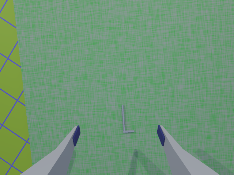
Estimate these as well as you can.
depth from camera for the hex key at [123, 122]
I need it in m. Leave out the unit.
0.183

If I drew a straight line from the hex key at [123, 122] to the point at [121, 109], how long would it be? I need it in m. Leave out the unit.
0.018

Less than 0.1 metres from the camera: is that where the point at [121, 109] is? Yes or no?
No.

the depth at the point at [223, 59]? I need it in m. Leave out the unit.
0.176

